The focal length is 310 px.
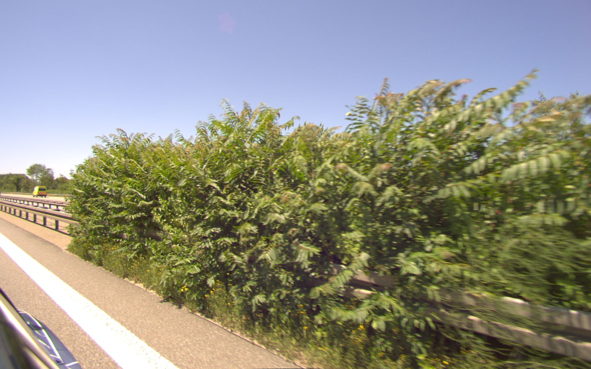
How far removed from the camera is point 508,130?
198 centimetres

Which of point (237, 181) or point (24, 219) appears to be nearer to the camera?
point (237, 181)

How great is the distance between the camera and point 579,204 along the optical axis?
214 cm

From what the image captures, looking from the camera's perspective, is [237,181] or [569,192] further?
[237,181]

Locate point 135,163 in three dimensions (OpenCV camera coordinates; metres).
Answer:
(-3.15, -0.39, 6.23)

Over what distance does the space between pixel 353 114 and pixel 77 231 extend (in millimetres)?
11565

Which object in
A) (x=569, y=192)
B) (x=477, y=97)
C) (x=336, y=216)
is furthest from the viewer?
(x=336, y=216)

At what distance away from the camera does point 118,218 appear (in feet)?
56.8

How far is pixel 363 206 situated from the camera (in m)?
3.09

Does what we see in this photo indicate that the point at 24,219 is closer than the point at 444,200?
No

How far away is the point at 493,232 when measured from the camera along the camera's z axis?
2.23m

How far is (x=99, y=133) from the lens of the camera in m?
6.55

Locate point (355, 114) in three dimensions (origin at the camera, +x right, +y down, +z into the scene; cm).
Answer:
(74, -77, 351)

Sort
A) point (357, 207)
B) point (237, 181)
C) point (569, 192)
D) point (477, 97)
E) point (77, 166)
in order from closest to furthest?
point (569, 192)
point (477, 97)
point (357, 207)
point (237, 181)
point (77, 166)

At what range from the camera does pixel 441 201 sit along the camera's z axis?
2.62 m

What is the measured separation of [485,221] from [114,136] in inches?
241

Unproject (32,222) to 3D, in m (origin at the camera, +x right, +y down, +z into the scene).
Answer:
(-11.52, 1.71, 13.69)

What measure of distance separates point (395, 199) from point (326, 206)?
0.56 metres

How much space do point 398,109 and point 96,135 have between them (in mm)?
6125

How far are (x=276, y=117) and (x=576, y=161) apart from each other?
269cm

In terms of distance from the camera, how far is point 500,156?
86.0 inches

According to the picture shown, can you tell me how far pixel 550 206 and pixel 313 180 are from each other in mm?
2239

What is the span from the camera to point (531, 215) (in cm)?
183
